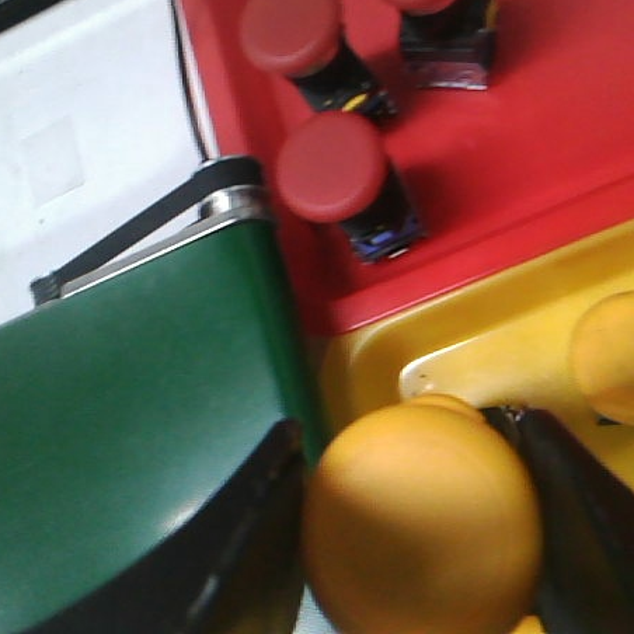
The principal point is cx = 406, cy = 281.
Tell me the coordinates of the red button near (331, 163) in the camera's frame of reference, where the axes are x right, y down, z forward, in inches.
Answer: [-1.0, -1.5, 8.9]
